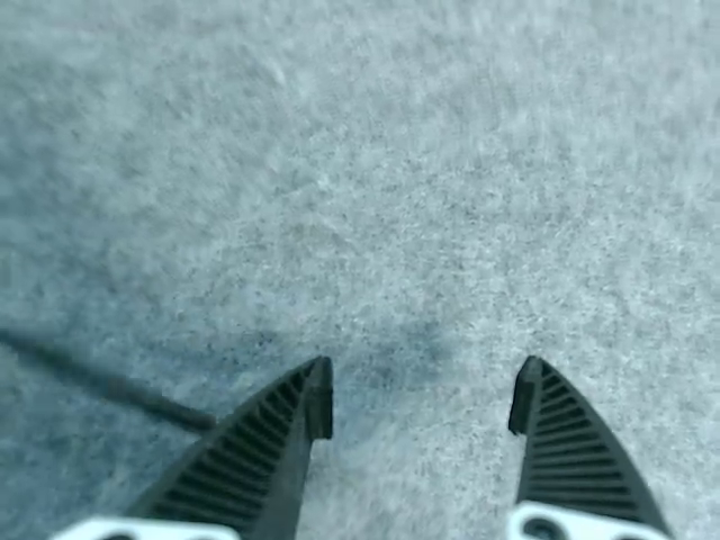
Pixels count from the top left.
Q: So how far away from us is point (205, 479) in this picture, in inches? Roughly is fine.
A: approximately 3 in
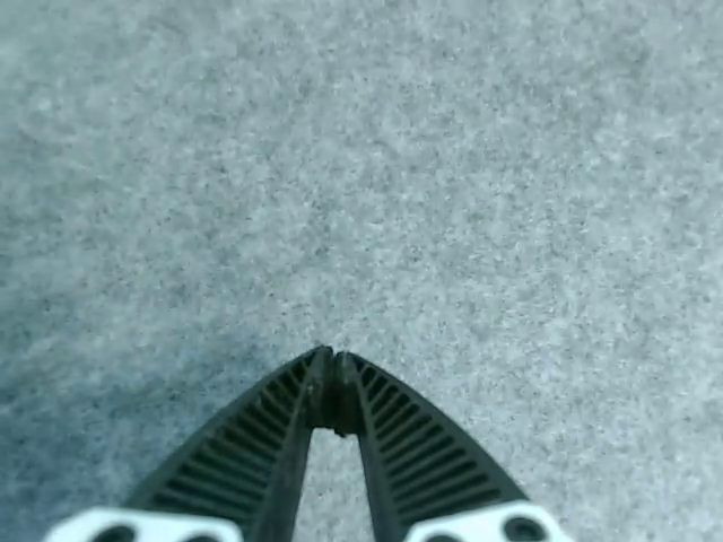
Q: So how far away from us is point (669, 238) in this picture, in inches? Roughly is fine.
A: approximately 7 in
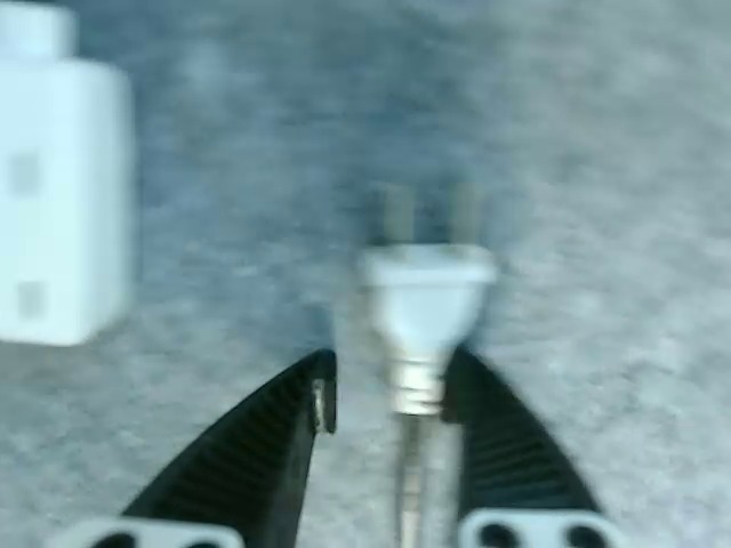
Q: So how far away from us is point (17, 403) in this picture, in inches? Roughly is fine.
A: approximately 5 in
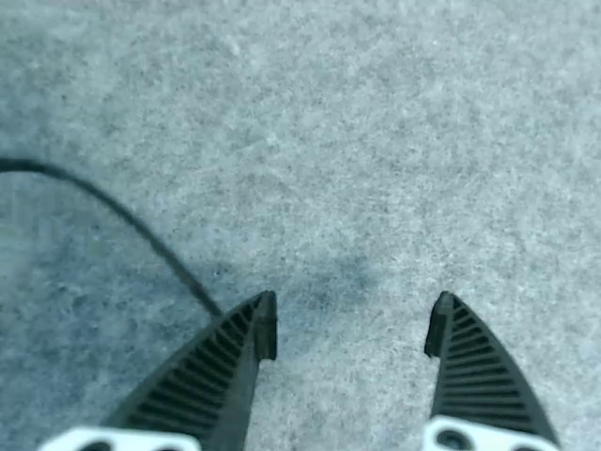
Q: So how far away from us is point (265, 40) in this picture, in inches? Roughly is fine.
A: approximately 6 in
